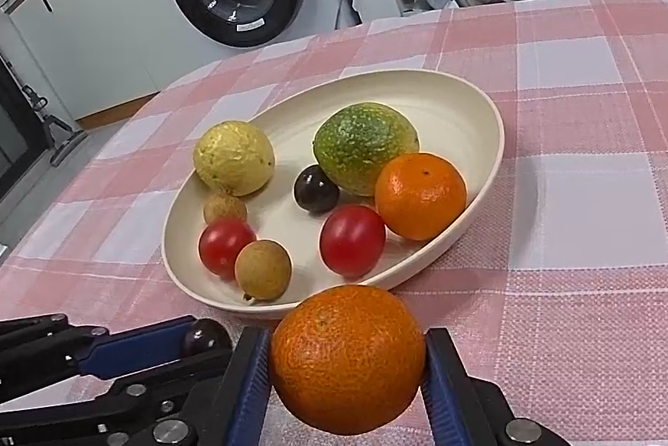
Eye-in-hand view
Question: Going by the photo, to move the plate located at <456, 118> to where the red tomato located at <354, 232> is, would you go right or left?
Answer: left

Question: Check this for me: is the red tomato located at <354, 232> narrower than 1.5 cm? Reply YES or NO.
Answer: NO

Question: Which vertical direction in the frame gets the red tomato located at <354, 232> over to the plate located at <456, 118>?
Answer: up

